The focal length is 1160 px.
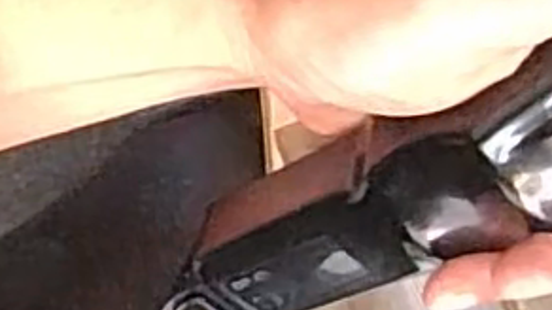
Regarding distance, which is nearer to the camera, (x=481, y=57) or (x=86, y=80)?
(x=481, y=57)

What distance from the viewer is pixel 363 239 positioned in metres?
0.282

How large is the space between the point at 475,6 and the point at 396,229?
7.1 centimetres

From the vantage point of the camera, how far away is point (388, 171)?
0.869 feet

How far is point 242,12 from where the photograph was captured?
0.267 meters

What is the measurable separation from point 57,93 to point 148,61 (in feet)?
0.104

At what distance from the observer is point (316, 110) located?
0.288 meters

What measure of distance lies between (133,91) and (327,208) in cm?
6.9

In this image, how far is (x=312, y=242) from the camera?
289mm

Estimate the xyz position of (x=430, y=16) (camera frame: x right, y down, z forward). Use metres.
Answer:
(0.030, -0.027, 0.227)

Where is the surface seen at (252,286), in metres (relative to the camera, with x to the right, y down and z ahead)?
(-0.006, 0.034, 0.304)

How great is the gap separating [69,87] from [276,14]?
79 millimetres

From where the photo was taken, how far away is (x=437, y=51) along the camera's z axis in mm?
231

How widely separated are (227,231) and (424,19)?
0.097m

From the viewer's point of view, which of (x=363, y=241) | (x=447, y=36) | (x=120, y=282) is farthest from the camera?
(x=120, y=282)

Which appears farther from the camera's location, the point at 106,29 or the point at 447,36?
the point at 106,29

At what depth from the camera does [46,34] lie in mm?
302

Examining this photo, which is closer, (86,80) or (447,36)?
(447,36)

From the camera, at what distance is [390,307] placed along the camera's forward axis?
0.553 metres

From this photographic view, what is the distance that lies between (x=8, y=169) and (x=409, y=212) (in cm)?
52.1

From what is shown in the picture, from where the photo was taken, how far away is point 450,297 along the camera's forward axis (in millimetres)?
265

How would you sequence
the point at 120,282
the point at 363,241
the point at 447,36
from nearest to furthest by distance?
the point at 447,36, the point at 363,241, the point at 120,282

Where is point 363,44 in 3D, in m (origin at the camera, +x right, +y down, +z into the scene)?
(0.018, -0.023, 0.237)
